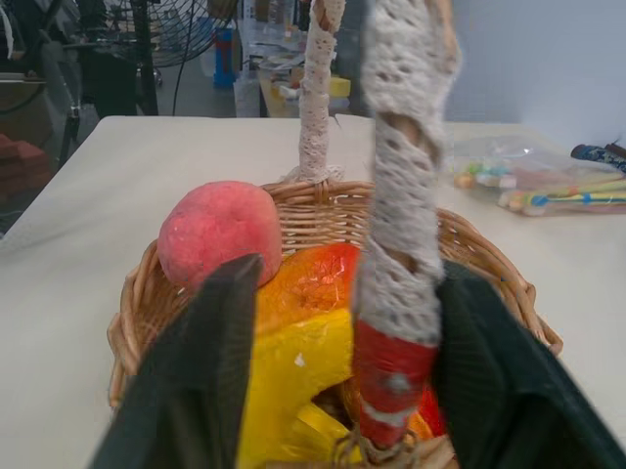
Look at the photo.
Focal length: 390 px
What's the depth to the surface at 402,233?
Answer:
approximately 69 millimeters
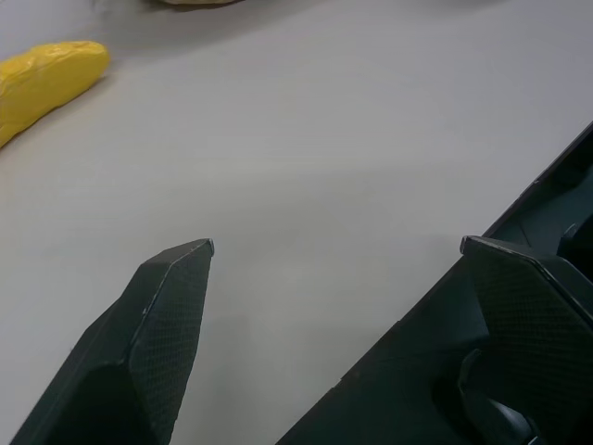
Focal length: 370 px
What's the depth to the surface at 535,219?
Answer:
approximately 127 millimeters
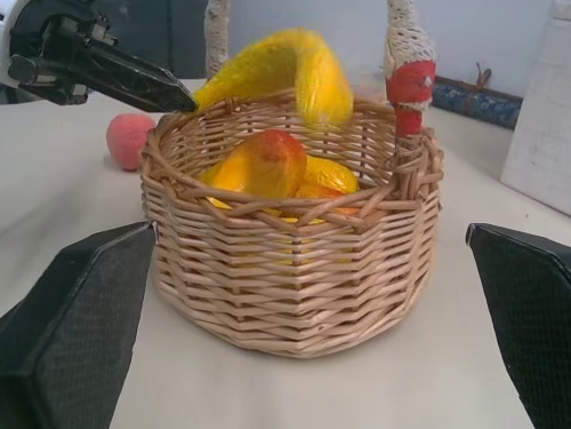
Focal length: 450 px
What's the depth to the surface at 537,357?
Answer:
approximately 75 millimeters
